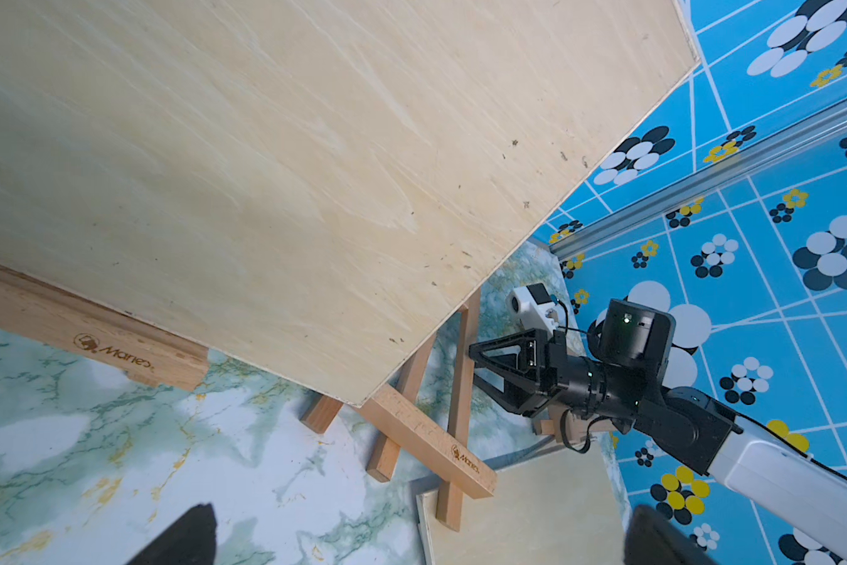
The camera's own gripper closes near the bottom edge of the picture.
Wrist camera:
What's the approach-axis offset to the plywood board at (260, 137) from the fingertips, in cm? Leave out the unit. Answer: 13.8
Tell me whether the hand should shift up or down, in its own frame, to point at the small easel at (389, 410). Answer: down
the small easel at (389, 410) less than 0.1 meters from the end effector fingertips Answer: no
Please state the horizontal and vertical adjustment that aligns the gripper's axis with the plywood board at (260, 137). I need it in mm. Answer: 69 to the left and 59 up
